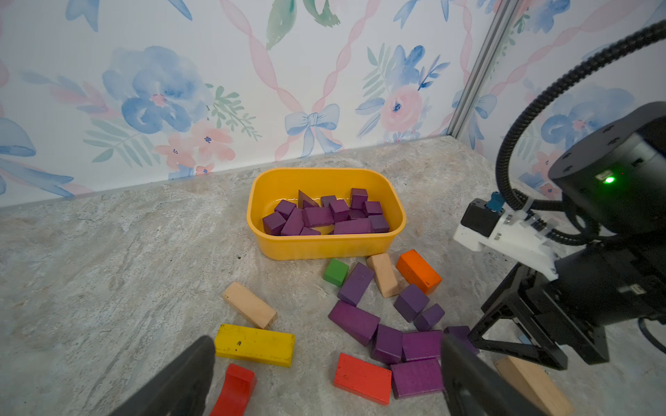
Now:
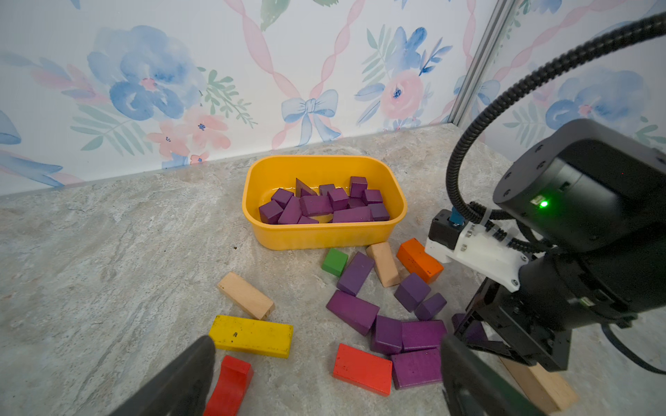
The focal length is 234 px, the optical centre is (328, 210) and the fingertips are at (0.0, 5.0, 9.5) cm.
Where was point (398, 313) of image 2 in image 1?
[397, 323]
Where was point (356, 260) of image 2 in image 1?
[357, 271]
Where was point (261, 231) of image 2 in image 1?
[264, 242]
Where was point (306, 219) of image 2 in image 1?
[308, 230]
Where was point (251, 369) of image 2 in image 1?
[254, 377]
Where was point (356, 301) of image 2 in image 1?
[357, 311]
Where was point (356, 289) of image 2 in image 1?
[357, 299]
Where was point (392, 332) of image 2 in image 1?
[392, 342]
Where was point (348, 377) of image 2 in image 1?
[349, 386]
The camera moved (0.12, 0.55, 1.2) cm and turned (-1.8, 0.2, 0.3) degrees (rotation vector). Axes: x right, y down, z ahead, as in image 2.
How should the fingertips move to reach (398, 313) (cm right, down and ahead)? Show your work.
Same point in image 1: (397, 323)
Lens distortion: small
Corrected for the turn = (397, 323) rotated by (1.8, -0.2, -0.3) degrees = (396, 314)
Disparity in x = 396 − 398 = -2 px, too small to triangulate
Depth by eye ≈ 30.8 cm
Right of the camera ≈ 9.2 cm
Down from the camera ≈ 12.6 cm
Offset = (right, down, depth) − fingertips = (9.2, 12.6, 30.8) − (0.0, 5.0, 9.5) = (9.2, 7.6, 21.3) cm
Between the fingers? no
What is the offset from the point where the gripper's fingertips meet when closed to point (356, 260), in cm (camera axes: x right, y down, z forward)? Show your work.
Same point in image 1: (357, 271)
Lens distortion: small
Corrected for the turn = (357, 271) rotated by (1.8, -0.2, -0.3) degrees = (356, 263)
Disparity in y = 263 − 260 = 3 px, too small to triangulate
Depth by eye ≈ 33.8 cm
Right of the camera ≈ 4.1 cm
Down from the camera ≈ 6.8 cm
Offset = (right, down, depth) − fingertips = (4.1, 6.8, 33.8) − (0.0, 5.0, 9.5) = (4.1, 1.8, 24.3) cm
Between the fingers? no
